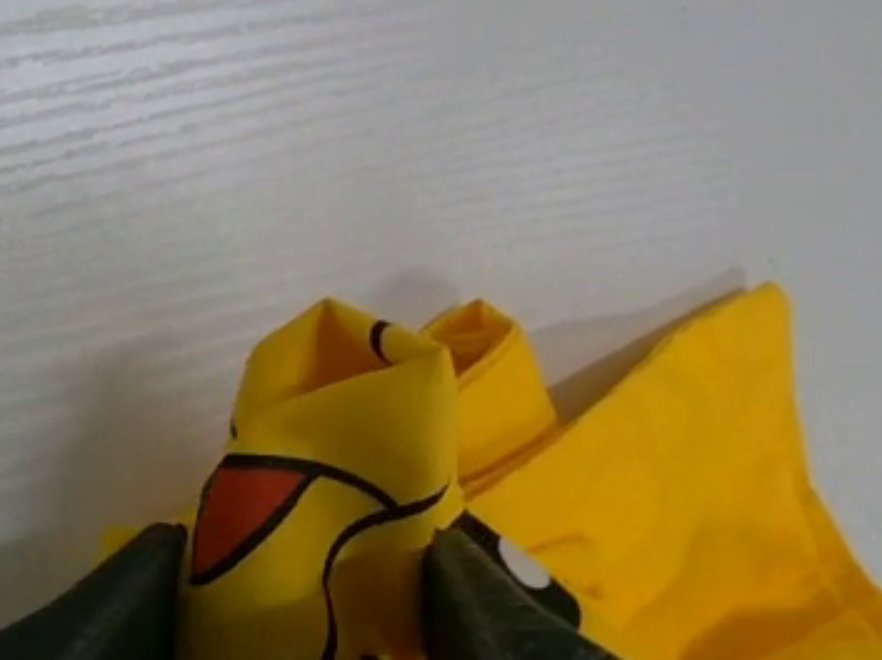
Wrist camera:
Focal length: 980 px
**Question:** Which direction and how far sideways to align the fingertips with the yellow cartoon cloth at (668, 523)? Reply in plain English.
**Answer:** The lateral shift required before the jaws line up with the yellow cartoon cloth at (668, 523) is 7.9 centimetres right.

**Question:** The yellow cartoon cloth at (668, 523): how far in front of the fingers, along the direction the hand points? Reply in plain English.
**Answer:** The along-axis distance from the fingertips to the yellow cartoon cloth at (668, 523) works out to 4.2 centimetres.

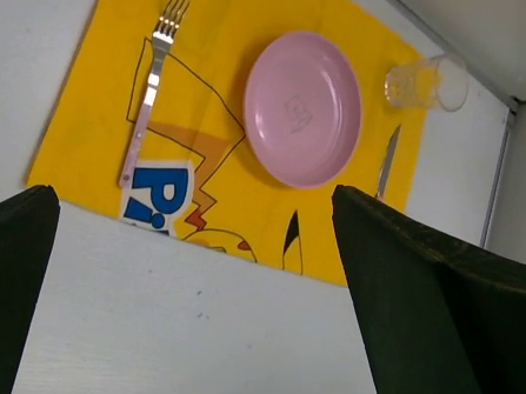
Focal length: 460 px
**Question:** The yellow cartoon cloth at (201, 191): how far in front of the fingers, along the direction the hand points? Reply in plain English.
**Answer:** The along-axis distance from the fingertips to the yellow cartoon cloth at (201, 191) works out to 21.2 centimetres.

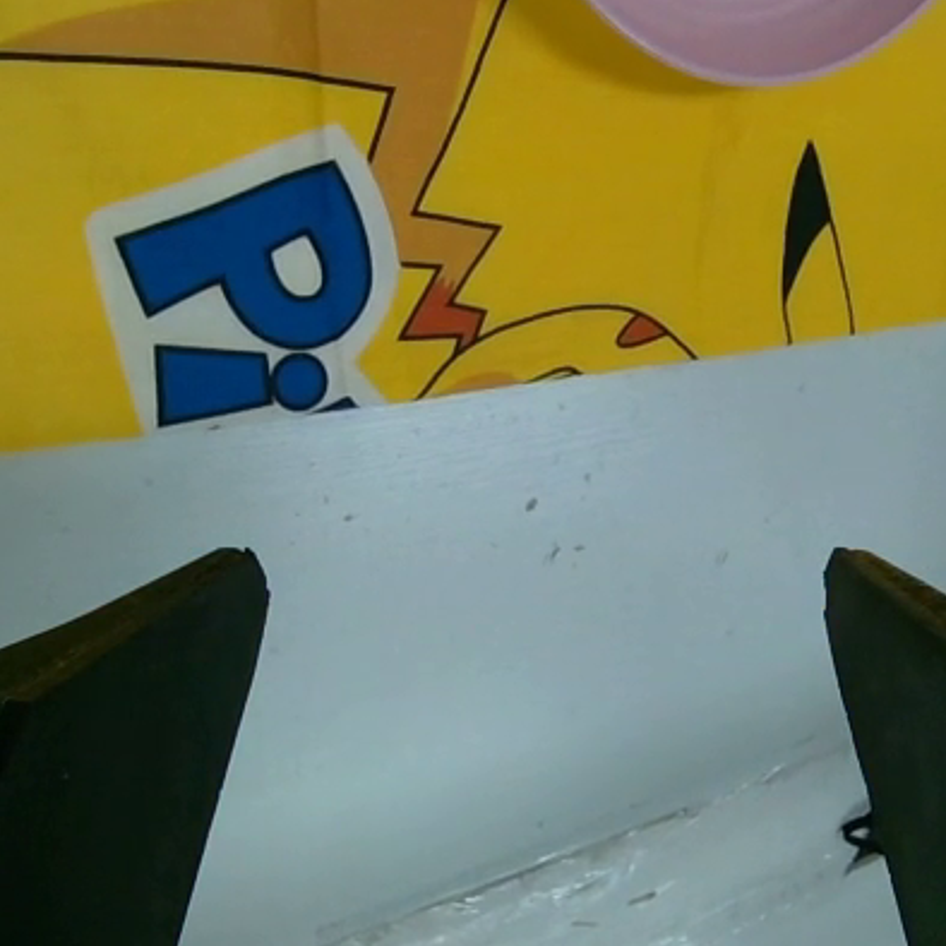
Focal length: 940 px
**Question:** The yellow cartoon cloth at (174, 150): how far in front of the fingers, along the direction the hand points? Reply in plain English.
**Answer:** The along-axis distance from the fingertips to the yellow cartoon cloth at (174, 150) works out to 13.6 centimetres.

